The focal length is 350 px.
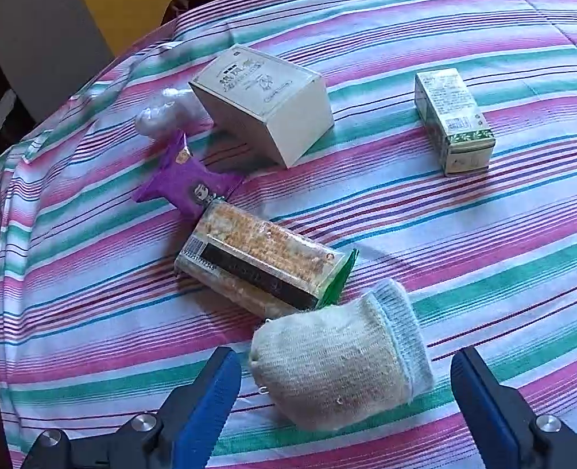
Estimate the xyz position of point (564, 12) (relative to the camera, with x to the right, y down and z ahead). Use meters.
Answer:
(0.301, -0.271, 0.252)

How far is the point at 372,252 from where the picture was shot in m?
0.198

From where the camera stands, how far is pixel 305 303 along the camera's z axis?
0.177 meters

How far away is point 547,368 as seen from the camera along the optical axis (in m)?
0.136

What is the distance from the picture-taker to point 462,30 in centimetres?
26.8

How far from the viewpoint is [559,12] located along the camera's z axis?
0.253 metres

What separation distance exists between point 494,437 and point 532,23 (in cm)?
38.9

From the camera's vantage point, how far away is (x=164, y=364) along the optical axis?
205 mm

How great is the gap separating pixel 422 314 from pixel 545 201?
0.110 metres

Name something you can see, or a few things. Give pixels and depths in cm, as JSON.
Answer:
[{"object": "rolled beige sock", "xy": [339, 365], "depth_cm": 13.3}, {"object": "small green box", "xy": [453, 121], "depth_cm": 18.8}, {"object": "white box", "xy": [264, 104], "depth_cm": 21.1}, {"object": "purple packet", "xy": [184, 184], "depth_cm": 22.3}, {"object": "cracker pack", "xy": [261, 262], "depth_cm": 19.6}]

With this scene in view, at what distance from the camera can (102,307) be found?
24.1cm

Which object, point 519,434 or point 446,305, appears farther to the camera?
point 446,305

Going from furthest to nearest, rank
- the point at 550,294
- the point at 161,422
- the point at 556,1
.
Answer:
the point at 556,1 > the point at 550,294 > the point at 161,422

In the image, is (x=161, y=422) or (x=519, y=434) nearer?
(x=519, y=434)

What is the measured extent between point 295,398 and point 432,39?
0.312 meters

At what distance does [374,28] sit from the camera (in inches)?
11.68

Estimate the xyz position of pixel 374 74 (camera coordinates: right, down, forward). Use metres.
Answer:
(0.067, -0.134, 0.266)
